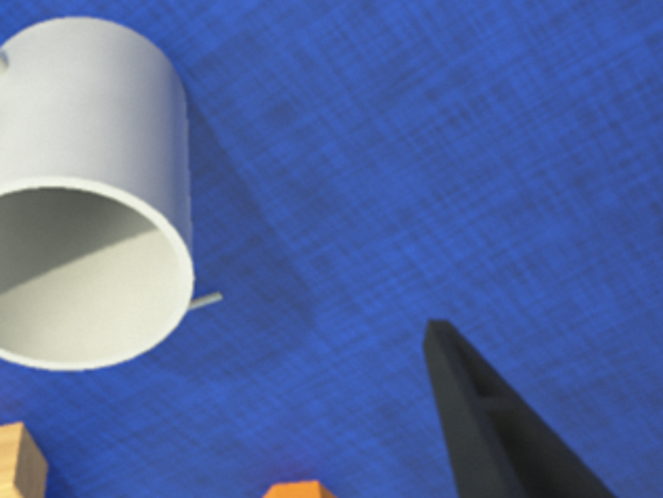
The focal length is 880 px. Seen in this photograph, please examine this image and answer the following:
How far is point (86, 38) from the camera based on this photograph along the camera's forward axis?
26.4 cm

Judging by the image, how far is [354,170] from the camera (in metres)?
0.334

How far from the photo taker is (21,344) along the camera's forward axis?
0.838 feet

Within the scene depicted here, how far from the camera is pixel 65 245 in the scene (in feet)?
0.960
